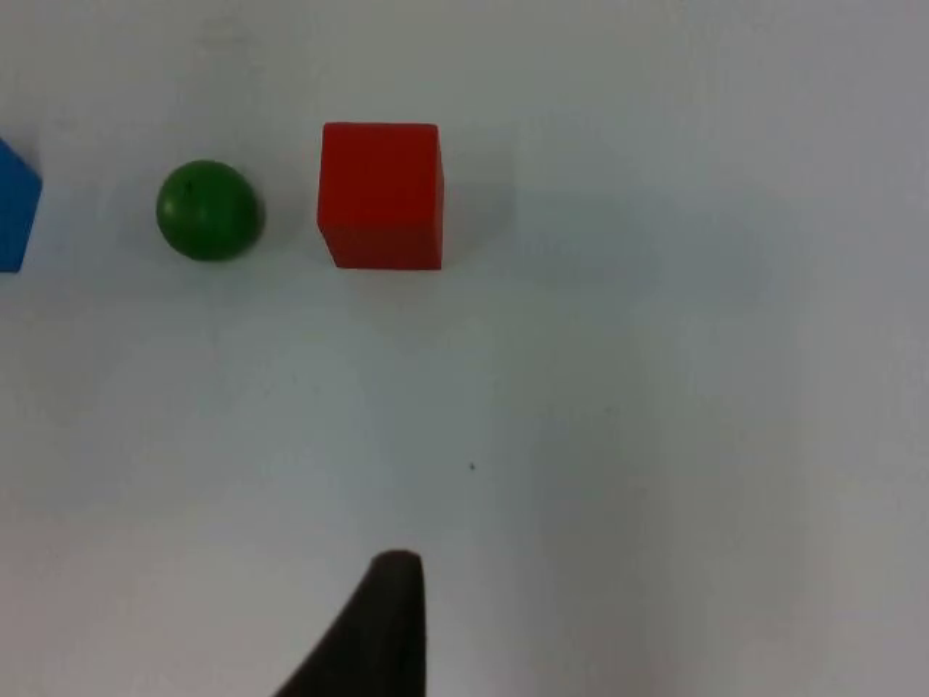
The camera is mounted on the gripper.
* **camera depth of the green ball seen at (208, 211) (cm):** 38
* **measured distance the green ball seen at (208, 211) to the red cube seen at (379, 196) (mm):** 77
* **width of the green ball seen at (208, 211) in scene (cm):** 4
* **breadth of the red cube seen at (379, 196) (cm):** 5
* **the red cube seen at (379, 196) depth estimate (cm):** 36
